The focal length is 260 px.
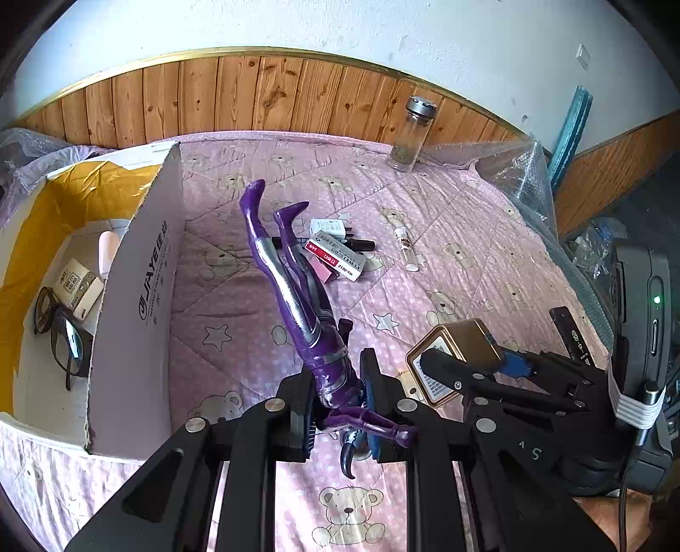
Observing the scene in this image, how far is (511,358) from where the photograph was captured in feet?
0.507

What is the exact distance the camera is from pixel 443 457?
0.052 meters

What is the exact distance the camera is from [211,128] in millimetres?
468

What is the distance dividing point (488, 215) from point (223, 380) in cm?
63.1

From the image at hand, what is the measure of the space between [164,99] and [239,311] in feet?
1.785

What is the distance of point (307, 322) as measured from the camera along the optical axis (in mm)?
87

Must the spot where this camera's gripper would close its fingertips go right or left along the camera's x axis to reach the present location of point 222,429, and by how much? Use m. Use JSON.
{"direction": "left", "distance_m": 0.036}

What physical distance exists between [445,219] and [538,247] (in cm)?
31.7

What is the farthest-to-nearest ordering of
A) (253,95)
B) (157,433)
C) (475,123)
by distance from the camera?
(475,123), (253,95), (157,433)

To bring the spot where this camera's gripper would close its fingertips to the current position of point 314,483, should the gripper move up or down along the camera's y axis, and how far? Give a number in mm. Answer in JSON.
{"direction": "down", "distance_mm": 121}

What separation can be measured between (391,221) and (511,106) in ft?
2.156

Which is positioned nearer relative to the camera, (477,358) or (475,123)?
(477,358)

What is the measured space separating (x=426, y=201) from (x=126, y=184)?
51.6 cm

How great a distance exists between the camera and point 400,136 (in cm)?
52.0

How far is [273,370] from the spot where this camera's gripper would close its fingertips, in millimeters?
114

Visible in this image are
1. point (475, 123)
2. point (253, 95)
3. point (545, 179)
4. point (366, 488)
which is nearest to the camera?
point (366, 488)

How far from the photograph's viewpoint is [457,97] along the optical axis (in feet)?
1.681

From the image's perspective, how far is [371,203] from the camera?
1.405 ft

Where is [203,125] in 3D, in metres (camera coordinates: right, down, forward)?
(-0.316, -0.375, 0.456)

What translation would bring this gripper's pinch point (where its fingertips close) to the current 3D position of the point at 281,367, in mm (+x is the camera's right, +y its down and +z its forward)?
(-52, 36, 93)

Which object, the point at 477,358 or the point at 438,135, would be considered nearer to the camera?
the point at 477,358

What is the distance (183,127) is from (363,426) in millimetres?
668

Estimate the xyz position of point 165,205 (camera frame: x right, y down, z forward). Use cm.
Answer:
(-16.4, -7.8, 19.7)

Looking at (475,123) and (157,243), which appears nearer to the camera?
(157,243)

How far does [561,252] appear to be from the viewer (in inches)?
22.73

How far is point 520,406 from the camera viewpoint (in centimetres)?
9.3

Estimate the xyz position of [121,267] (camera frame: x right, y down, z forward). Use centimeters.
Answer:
(-13.1, -1.2, 11.6)
